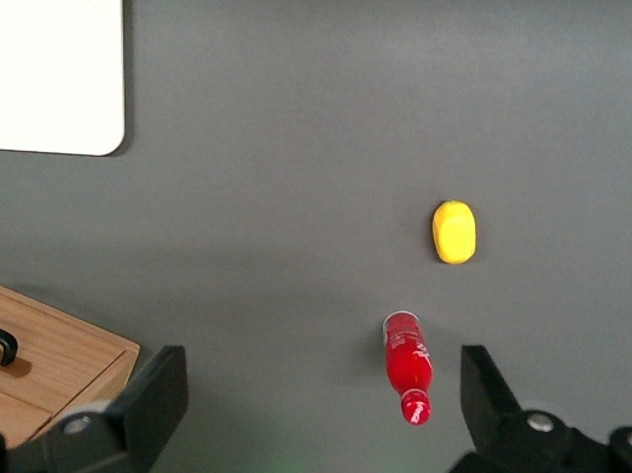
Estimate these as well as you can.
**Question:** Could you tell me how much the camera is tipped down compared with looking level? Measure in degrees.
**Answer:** 75

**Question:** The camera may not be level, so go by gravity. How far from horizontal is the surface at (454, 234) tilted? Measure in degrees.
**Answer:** 3

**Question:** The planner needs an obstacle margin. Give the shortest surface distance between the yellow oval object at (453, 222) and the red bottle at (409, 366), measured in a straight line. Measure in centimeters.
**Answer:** 8.3

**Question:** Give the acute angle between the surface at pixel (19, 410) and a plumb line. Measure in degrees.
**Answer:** 2

